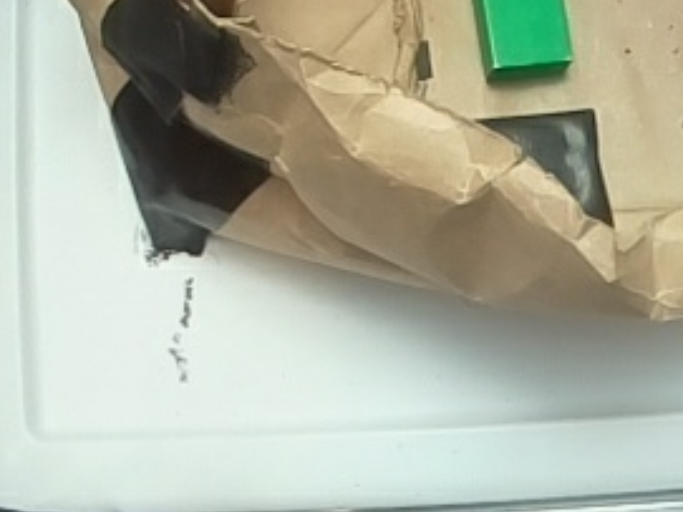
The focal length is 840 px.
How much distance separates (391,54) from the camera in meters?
0.29

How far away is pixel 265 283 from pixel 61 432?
8.4 centimetres

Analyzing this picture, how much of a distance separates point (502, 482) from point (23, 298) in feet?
0.56

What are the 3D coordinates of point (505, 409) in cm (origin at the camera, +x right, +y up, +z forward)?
(5.3, -5.0, 26.6)

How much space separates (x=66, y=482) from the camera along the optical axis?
0.919 ft

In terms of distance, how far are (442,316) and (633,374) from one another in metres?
0.07

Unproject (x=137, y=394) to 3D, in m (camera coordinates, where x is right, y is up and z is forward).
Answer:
(-0.068, -0.046, 0.281)

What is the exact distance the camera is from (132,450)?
279mm

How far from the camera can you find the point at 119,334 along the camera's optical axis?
28.4 centimetres

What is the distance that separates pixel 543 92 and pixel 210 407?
0.507 feet

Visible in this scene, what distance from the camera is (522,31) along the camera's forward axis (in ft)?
0.90

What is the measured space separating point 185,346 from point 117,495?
53mm

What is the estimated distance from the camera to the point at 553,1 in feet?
0.90

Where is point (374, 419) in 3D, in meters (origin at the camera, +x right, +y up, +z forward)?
(0.010, -0.053, 0.271)

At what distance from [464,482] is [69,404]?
13.3 centimetres

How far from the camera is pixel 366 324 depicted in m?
0.27

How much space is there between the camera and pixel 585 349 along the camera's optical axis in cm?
26.5

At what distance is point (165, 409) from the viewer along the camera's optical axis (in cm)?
28.0
